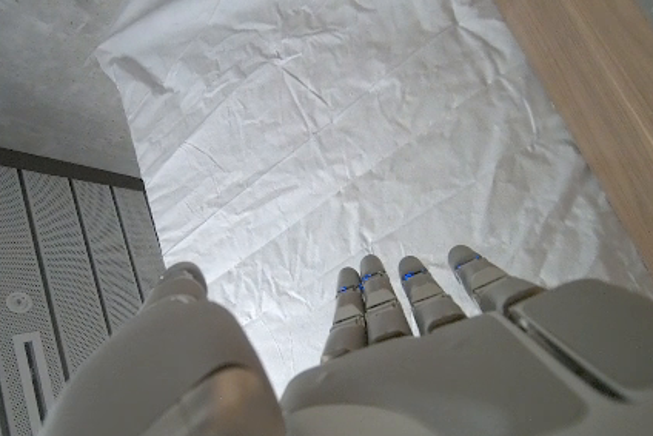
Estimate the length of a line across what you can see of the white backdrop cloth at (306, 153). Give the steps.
Real span ≈ 86.1 cm
Opposite edges: (148, 194), (543, 94)
Span in pixels = √((543 − 148)² + (194 − 94)²) = 407 px
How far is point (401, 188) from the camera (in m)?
0.598
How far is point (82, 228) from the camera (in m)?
1.528
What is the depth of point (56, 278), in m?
1.352
